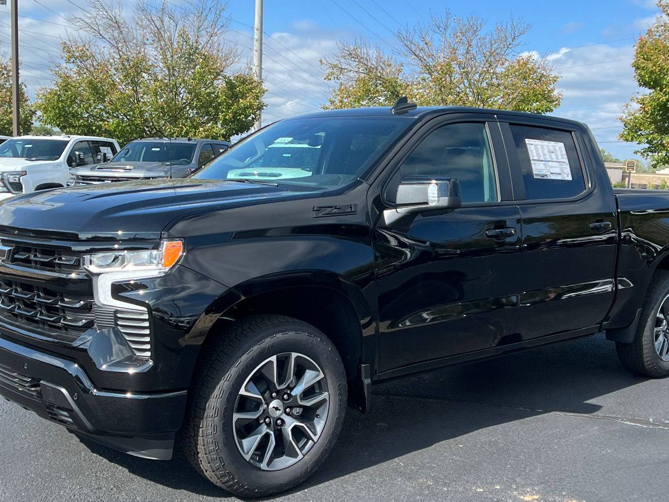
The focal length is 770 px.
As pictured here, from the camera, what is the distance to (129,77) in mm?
24676

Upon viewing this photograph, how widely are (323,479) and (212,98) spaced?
2233 cm

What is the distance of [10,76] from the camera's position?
3364 cm

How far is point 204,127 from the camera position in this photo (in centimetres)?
2505

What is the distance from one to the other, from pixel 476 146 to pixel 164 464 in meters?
2.58

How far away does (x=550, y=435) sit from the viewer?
4.61 metres

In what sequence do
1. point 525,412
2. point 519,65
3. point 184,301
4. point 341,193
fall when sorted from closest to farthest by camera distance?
point 184,301 < point 341,193 < point 525,412 < point 519,65

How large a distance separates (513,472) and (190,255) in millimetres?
2078

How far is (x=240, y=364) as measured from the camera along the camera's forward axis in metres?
3.43

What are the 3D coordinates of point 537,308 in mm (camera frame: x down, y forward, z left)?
(358, 4767, -1269)

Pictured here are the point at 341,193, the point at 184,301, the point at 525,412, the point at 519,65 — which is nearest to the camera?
the point at 184,301

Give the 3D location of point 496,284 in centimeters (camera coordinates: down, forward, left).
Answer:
(19, 448, -95)

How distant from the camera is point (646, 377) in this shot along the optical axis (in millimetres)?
5927

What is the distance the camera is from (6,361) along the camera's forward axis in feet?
11.7

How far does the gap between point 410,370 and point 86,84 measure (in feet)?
73.2

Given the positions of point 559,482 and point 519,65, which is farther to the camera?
point 519,65

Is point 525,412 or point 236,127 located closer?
point 525,412

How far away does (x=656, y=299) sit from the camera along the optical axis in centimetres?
565

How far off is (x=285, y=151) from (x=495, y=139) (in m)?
1.30

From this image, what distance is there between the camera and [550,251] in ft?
15.7

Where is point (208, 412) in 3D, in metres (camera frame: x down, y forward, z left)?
(0.72, 3.38, 0.56)

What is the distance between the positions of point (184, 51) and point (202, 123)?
2.37 metres

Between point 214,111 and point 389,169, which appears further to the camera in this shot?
point 214,111
